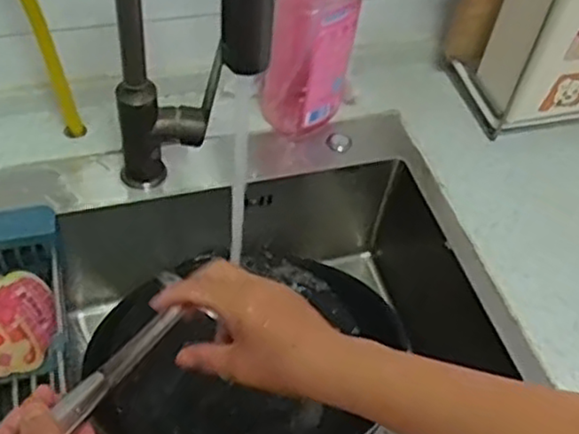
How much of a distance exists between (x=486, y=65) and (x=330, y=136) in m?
0.21

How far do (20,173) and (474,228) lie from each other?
1.648 ft

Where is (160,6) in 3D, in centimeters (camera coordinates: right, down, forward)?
(-14.6, -23.8, 76.8)

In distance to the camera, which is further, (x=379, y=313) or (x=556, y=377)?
(x=379, y=313)

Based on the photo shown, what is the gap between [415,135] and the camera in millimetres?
851

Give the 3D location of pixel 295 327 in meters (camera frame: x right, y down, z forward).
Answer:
(0.004, 0.075, 0.476)

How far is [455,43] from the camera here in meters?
0.86

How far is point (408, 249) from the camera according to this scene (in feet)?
2.83

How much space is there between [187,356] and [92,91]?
407mm

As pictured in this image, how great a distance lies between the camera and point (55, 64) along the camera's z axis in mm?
710

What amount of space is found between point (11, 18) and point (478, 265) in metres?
0.56

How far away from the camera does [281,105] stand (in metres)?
0.81

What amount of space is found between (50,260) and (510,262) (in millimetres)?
488

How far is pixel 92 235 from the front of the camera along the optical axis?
33.19 inches

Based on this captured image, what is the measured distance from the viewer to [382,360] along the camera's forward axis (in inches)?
18.37

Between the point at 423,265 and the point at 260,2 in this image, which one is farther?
the point at 423,265

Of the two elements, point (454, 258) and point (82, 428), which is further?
point (454, 258)

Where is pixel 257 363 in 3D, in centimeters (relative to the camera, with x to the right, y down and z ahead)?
(-2.2, 9.9, 47.6)

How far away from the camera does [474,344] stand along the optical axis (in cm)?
72.8

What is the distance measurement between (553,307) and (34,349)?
527mm

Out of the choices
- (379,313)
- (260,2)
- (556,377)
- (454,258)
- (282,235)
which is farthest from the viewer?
(282,235)

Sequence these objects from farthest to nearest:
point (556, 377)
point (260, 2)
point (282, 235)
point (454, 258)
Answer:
point (282, 235)
point (454, 258)
point (556, 377)
point (260, 2)

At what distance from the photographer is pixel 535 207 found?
799mm
